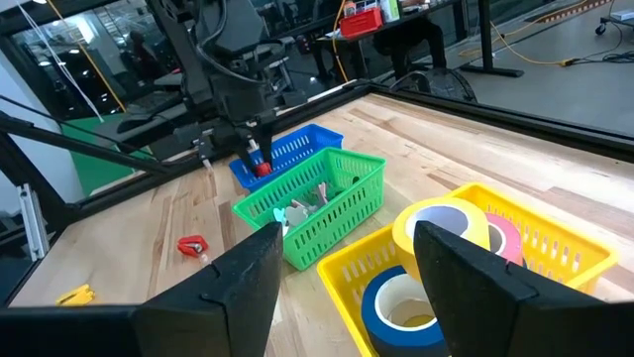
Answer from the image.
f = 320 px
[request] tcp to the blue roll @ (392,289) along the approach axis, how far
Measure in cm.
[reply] 8.0 centimeters
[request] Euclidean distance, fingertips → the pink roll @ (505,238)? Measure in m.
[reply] 0.156 meters
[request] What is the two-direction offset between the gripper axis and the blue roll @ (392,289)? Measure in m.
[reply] 0.036 meters to the right, then 0.088 meters down
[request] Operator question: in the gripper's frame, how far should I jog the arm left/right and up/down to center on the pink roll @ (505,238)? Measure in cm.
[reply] 11.2 centimeters to the right, then 5.7 centimeters down
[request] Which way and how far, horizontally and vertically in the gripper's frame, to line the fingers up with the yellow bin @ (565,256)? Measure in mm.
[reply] 146 millimeters to the right, then 63 millimeters down
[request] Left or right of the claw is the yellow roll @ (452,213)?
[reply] right
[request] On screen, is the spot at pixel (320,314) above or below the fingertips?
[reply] below
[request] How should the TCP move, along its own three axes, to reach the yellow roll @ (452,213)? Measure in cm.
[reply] 7.9 centimeters to the right, then 4.5 centimeters down, then 10.5 centimeters forward
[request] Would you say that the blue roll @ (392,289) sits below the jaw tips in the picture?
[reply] yes
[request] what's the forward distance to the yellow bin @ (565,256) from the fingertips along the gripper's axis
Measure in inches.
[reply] 3.1 inches
